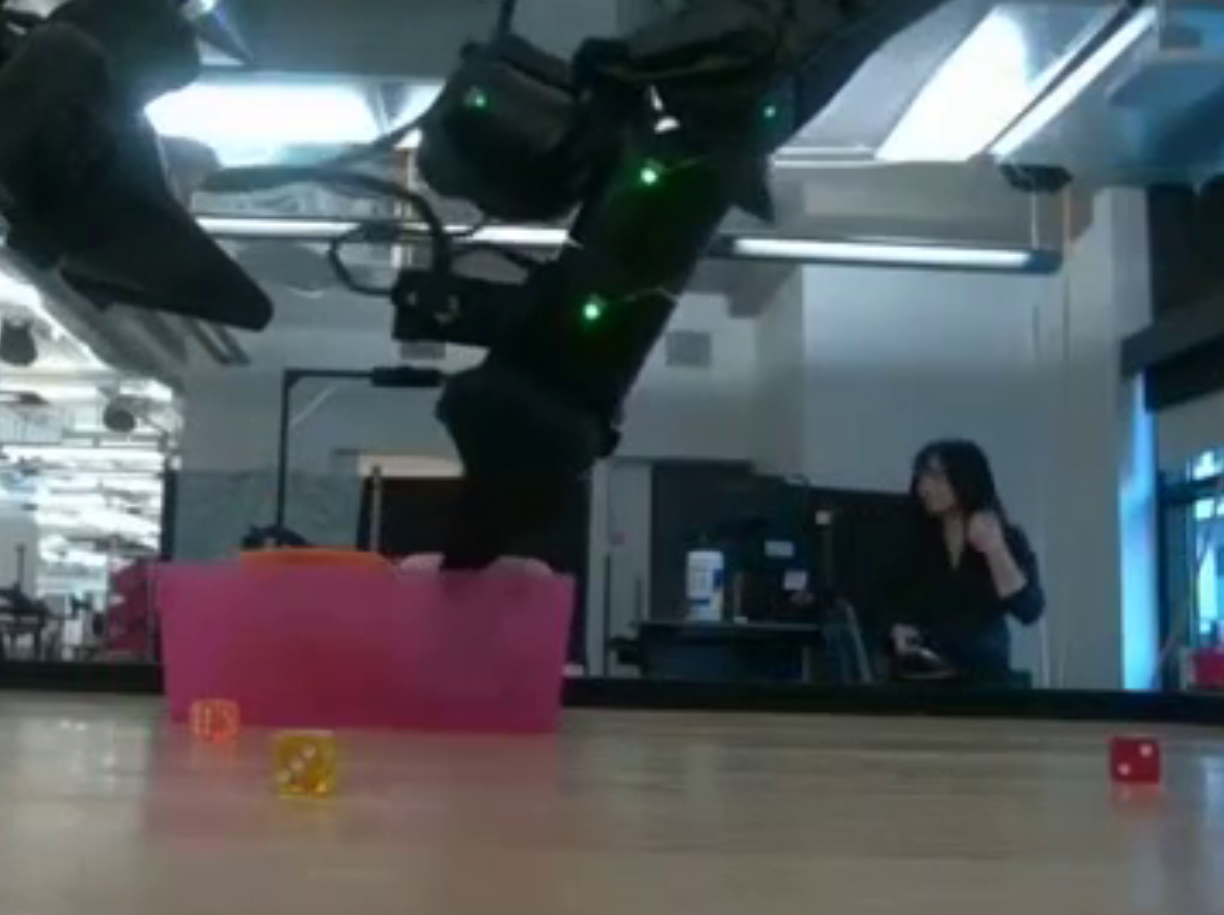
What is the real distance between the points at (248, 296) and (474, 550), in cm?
14.3
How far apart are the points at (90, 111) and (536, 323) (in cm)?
19.1
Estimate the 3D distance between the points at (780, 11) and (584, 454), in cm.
19.9
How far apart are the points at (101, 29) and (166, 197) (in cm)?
6.7
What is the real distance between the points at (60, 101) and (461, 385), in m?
0.162
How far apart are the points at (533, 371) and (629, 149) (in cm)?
9.9
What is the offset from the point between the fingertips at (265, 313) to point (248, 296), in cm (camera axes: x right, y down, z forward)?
-0.4, -0.4, -1.1
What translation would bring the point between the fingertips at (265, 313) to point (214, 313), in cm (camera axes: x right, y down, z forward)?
-2.1, 0.0, 0.2
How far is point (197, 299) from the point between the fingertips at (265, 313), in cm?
2.9
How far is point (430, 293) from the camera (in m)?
0.466
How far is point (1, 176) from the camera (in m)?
0.347
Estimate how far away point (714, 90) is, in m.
0.456
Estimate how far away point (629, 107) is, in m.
0.479
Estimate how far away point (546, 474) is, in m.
0.420
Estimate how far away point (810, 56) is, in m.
0.448
